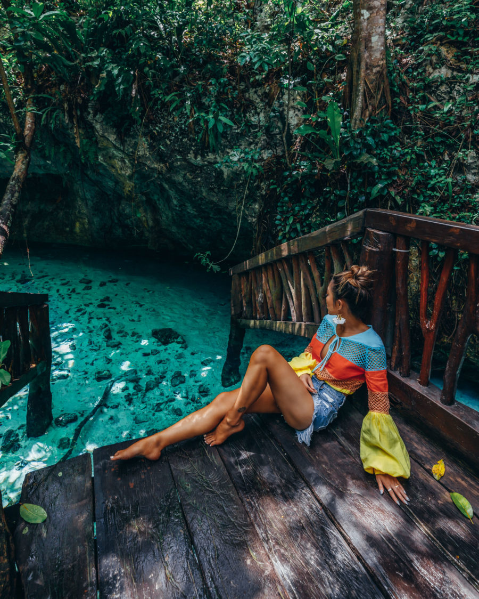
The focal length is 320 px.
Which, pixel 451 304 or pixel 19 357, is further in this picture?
pixel 451 304

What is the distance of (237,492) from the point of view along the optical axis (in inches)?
69.5

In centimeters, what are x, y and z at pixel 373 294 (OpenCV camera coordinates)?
(96, -3, 228)

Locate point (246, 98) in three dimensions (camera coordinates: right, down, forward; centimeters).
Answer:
(10, -292, 462)

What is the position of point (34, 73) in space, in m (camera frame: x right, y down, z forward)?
(-3.27, -3.60, 5.08)

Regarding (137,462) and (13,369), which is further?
(13,369)

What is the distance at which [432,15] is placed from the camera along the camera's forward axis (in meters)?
3.96

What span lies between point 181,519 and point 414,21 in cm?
588

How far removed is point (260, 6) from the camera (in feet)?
17.3

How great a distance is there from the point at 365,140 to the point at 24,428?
195 inches

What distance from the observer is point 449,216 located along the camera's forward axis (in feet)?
11.3

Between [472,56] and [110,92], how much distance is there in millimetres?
4782

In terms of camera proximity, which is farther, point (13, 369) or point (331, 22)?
point (331, 22)

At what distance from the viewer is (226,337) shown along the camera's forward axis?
213 inches

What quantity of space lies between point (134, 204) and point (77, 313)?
7.34 feet

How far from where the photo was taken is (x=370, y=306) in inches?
86.8

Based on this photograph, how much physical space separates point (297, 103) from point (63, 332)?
465 cm

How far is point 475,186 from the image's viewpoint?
343 centimetres

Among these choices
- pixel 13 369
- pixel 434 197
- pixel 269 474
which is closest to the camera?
pixel 269 474

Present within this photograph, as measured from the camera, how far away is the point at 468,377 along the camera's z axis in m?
4.08

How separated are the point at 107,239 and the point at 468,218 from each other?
21.5ft

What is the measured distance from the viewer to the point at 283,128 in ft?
14.9

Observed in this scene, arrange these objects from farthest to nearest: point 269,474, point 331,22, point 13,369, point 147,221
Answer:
point 147,221 → point 331,22 → point 13,369 → point 269,474
